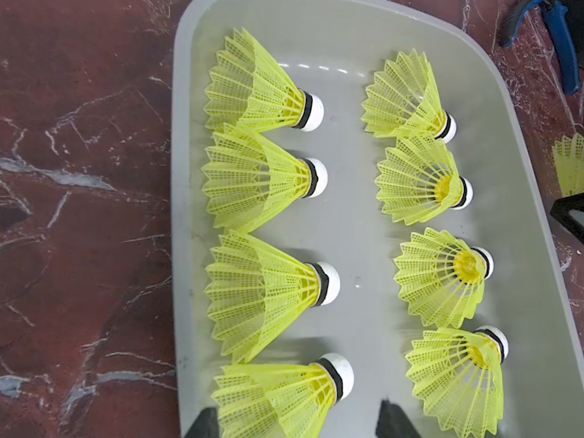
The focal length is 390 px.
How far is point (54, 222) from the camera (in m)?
0.217
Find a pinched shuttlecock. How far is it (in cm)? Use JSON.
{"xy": [275, 401], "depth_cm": 18.3}
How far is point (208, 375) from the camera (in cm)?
20.4
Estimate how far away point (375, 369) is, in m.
0.266
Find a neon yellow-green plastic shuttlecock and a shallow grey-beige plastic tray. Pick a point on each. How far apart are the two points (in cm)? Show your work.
Neon yellow-green plastic shuttlecock: pixel (453, 357), depth ≈ 27.3 cm
Shallow grey-beige plastic tray: pixel (325, 31), depth ≈ 28.3 cm
Difference across the image ≈ 23.5 cm
Depth difference = 28.3 - 27.3 = 1.0 cm
Distance = √(difference across the image² + depth difference²) = √(23.5² + 1.0²) = 23.5 cm
